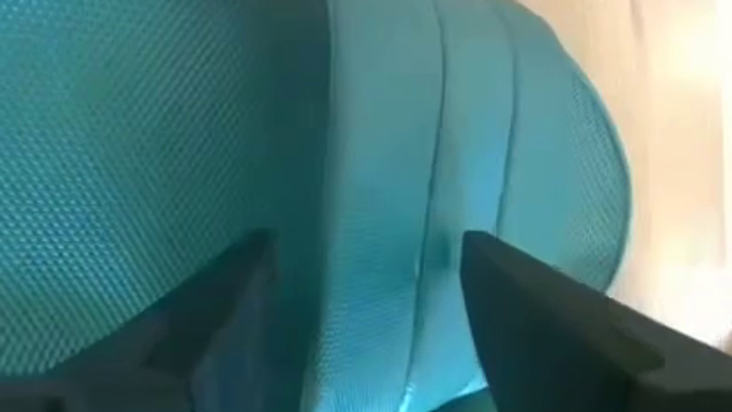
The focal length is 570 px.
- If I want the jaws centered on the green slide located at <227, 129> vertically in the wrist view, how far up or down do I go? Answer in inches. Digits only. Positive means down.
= -1.0
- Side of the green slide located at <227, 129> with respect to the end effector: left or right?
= left
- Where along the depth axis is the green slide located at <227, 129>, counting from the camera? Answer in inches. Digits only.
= 4.0
